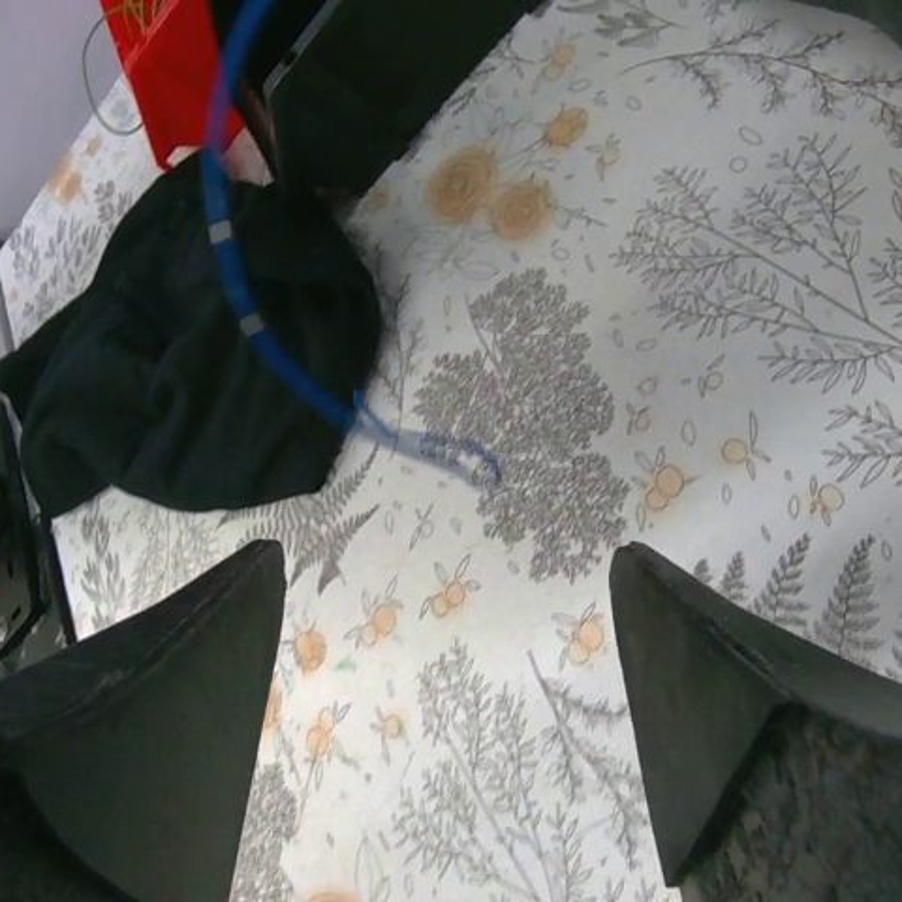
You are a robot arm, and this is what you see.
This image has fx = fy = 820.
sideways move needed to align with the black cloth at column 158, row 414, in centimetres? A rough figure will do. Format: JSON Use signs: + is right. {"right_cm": -15}
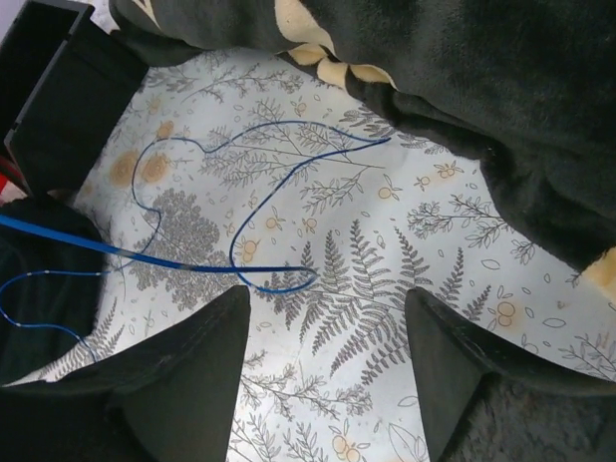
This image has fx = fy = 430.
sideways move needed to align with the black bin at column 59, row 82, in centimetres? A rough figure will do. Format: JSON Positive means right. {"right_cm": -24}
